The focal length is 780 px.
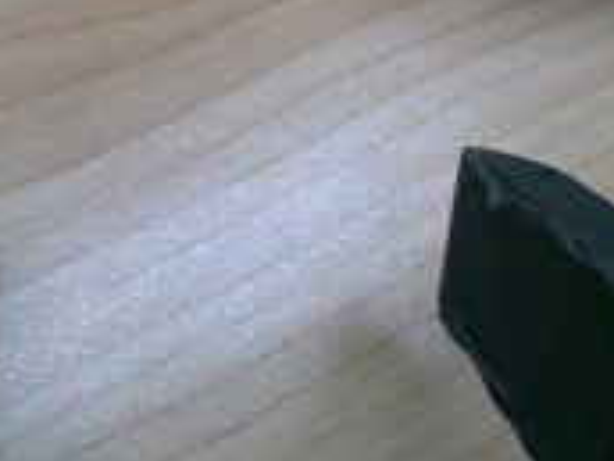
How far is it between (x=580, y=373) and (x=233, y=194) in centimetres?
6.1

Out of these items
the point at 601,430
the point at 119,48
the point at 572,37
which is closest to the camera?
the point at 601,430

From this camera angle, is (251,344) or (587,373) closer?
(587,373)

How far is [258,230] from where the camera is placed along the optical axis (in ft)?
0.39

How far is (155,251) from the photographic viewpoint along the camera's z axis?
111 millimetres

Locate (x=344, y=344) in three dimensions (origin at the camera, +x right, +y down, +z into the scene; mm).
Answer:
(5, 16, 114)

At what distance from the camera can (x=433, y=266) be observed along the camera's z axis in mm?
124

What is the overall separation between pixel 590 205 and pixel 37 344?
6.8 centimetres

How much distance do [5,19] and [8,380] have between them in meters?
0.06

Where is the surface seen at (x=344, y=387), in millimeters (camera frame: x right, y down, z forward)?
(5, 22, 111)

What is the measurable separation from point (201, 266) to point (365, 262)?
2.5cm

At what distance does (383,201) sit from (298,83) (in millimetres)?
25

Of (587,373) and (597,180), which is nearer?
(587,373)

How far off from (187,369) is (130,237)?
0.02 metres

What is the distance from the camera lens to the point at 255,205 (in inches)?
4.71

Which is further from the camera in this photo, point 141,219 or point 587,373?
point 141,219

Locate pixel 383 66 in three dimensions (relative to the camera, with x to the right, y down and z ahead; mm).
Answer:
(13, -29, 140)

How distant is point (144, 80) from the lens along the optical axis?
0.12m

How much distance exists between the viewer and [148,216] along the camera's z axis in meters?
0.11

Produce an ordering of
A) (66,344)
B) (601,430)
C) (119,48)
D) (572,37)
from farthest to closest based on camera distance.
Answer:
(572,37), (119,48), (66,344), (601,430)

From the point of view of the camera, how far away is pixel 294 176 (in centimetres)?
12.4

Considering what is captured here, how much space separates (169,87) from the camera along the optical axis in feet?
0.41

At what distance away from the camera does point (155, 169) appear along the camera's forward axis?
11.7 cm
